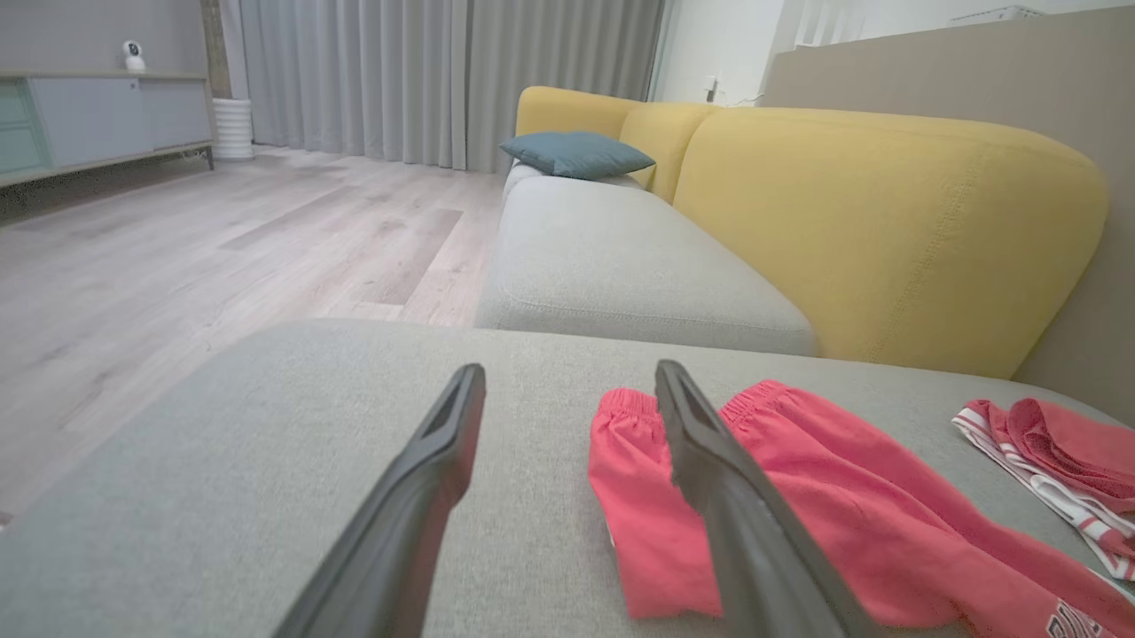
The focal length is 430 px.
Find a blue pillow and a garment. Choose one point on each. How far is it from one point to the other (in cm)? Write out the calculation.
Blue pillow: at (585, 156), depth: about 163.5 cm
Garment: at (935, 565), depth: about 20.5 cm
Gap in the image plane: about 81.3 cm
Depth gap = 163.5 - 20.5 = 143.0 cm
Straight-line distance = sqrt(gap in the image plane^2 + depth gap^2) = sqrt(81.3^2 + 143.0^2) = 164.5 cm
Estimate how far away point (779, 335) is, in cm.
68.9
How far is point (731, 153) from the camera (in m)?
1.189
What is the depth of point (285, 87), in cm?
318.2
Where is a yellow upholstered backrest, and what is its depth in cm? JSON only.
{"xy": [916, 222], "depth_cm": 60.0}
